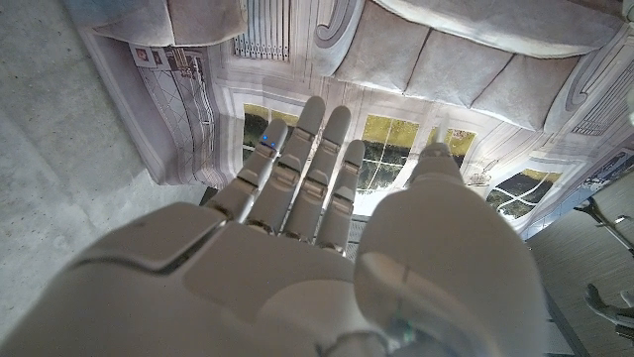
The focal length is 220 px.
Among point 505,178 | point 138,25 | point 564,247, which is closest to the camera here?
point 138,25

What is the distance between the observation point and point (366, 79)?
1.852 feet

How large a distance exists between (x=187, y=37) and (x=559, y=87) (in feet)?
2.911

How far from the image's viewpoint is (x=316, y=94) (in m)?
0.583

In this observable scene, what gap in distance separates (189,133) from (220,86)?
0.695 feet

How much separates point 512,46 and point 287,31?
1.597ft

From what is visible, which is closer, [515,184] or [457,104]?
[457,104]

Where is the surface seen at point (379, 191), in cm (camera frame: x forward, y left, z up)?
(77.5, -20.8, -1.8)

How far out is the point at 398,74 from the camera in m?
0.553

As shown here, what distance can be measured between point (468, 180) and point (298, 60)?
2.101 feet

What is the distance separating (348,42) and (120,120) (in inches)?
29.92

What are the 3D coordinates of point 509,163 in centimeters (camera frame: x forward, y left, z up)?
(67.8, -58.1, 6.6)

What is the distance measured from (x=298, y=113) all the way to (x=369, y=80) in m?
0.204

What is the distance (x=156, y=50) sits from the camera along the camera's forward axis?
53.0 cm

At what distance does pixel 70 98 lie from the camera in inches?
22.16

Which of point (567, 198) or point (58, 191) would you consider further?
point (567, 198)

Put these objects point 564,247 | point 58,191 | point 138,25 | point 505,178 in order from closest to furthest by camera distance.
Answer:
point 138,25
point 58,191
point 505,178
point 564,247

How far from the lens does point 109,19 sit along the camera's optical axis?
1.593ft

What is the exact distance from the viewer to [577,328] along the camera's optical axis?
139.2 centimetres

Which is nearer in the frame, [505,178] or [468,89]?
[468,89]

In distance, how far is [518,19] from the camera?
43.9cm

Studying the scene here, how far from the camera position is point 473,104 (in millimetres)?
584

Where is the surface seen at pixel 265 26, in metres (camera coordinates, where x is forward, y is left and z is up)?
(0.496, 0.124, 0.333)
